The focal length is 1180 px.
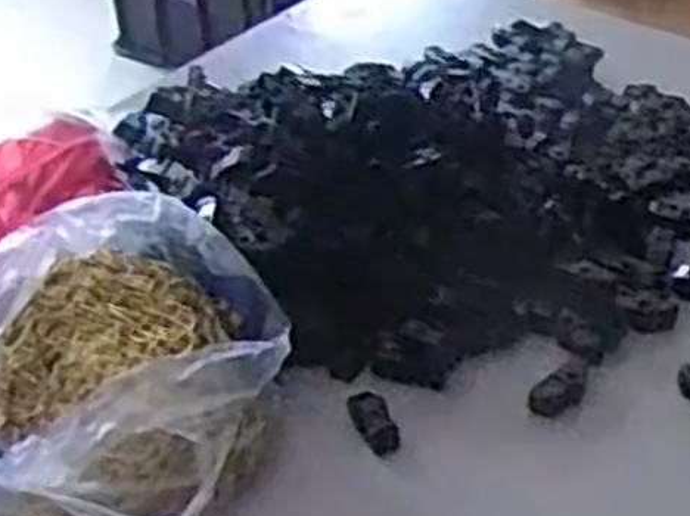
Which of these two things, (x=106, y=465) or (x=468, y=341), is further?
(x=468, y=341)

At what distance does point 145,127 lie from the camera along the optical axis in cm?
88.4

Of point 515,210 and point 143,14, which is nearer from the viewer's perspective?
point 515,210

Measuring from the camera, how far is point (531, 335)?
742 millimetres

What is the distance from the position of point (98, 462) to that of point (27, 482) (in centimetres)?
4.7

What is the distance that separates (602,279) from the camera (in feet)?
2.545

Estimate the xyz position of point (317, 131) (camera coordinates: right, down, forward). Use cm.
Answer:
(-1.8, -8.3, 77.6)

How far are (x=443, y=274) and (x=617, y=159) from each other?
0.650ft

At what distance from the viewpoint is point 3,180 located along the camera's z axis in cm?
86.5

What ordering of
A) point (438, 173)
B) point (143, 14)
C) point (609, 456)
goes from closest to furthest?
point (609, 456)
point (438, 173)
point (143, 14)

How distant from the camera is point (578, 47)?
1010 mm

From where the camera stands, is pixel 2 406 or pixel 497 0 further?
pixel 497 0

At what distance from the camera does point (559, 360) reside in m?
0.734

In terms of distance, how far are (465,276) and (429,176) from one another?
78 millimetres

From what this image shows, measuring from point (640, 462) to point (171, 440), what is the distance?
0.273 metres

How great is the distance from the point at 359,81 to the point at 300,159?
0.355 feet

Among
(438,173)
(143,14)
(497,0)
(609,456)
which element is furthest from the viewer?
(143,14)

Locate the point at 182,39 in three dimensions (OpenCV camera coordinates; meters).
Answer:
(-0.291, -0.391, 2.111)

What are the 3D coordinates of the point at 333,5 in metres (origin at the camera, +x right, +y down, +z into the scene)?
(-0.010, -0.230, 1.078)

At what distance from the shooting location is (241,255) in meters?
0.721

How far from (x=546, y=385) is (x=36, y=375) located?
31.1 centimetres

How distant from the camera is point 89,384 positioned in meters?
0.663

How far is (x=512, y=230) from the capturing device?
78.6 centimetres
